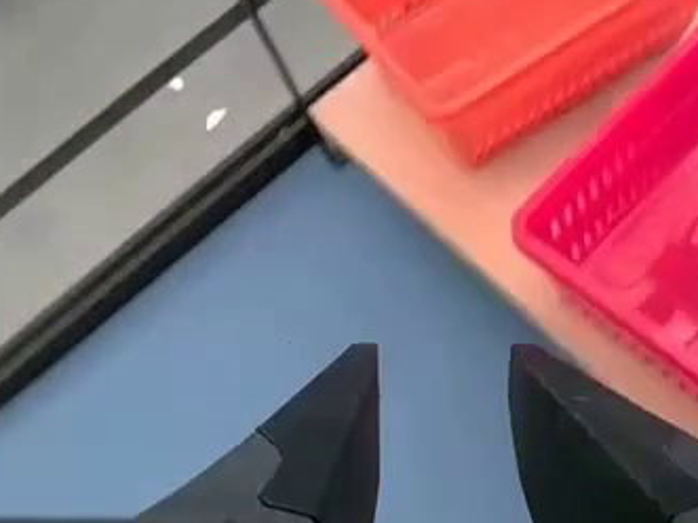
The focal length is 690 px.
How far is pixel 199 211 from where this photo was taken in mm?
382

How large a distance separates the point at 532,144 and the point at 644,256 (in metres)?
0.074

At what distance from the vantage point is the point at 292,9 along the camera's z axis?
1673mm

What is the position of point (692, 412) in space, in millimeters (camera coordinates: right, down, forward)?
(125, 55, 242)

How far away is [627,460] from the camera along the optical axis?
65 millimetres

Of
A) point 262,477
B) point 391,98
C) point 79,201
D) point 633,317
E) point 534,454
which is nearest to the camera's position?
point 262,477

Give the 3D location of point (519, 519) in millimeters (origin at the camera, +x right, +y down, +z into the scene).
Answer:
(72, 109, 284)

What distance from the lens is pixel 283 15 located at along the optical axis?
1.665 metres

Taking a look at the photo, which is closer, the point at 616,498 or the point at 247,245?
the point at 616,498

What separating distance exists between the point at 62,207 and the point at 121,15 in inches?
22.94

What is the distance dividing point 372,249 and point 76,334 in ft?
0.551

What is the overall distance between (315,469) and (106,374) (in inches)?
13.04

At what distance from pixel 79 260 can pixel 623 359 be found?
1432 millimetres

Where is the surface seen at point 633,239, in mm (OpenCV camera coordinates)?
(115, -9, 270)

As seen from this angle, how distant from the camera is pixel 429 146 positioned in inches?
12.71

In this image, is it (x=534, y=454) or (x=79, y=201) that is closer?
(x=534, y=454)

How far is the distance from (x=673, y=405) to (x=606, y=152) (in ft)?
0.315

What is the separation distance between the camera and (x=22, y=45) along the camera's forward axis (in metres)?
1.887

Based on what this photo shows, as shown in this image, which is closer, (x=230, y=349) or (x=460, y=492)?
(x=460, y=492)

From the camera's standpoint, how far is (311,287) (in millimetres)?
360

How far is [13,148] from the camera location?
1718 millimetres

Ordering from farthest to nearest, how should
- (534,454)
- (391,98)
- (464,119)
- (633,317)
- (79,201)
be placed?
1. (79,201)
2. (391,98)
3. (464,119)
4. (633,317)
5. (534,454)

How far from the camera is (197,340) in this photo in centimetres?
36.4
